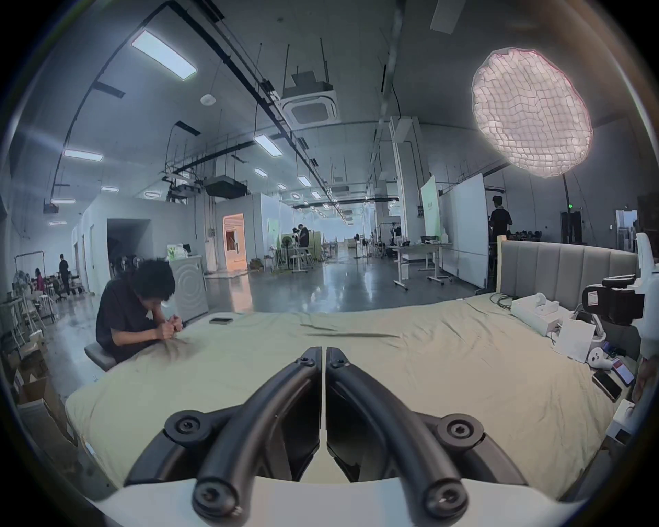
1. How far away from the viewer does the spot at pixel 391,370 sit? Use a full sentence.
The depth of the spot at pixel 391,370 is 0.531 metres.
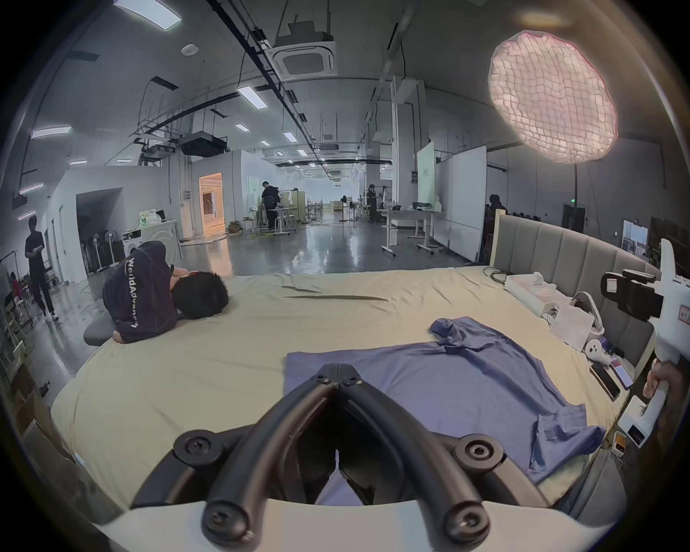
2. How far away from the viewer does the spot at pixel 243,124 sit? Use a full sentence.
The depth of the spot at pixel 243,124 is 5.134 metres.
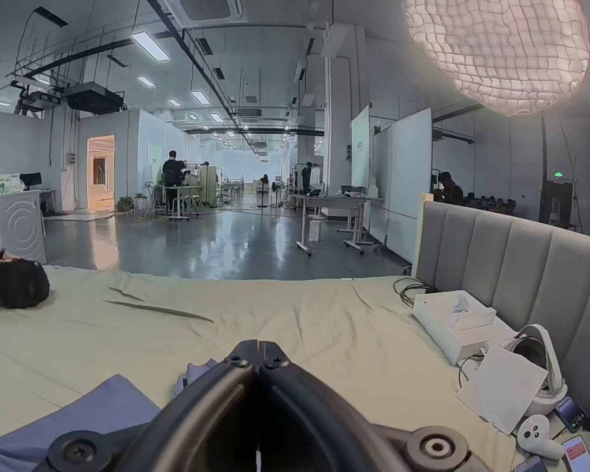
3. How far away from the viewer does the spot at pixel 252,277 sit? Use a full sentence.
The depth of the spot at pixel 252,277 is 2.476 metres.
